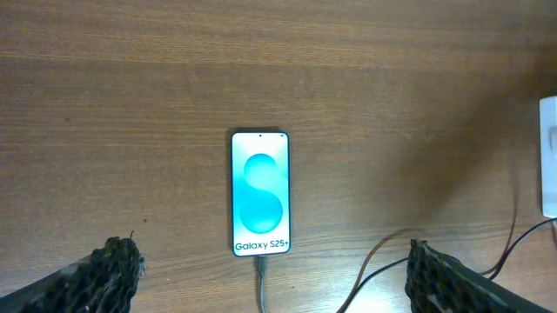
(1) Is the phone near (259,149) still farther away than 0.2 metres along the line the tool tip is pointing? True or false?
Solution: true
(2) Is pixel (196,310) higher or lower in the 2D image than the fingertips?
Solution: lower
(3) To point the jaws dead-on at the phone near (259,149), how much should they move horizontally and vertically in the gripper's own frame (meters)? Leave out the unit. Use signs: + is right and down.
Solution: [-0.024, 0.078]
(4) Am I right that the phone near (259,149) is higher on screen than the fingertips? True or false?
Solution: true
